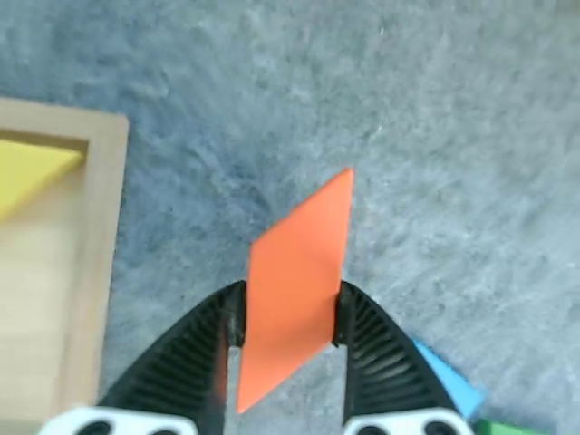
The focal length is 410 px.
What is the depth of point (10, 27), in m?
0.139
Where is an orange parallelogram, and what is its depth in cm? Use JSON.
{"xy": [296, 257], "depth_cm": 11.1}
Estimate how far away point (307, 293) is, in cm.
11.3
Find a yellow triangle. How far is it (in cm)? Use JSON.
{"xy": [29, 167], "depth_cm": 13.1}
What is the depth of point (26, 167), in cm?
13.1
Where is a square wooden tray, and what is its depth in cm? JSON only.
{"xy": [57, 242], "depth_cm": 13.9}
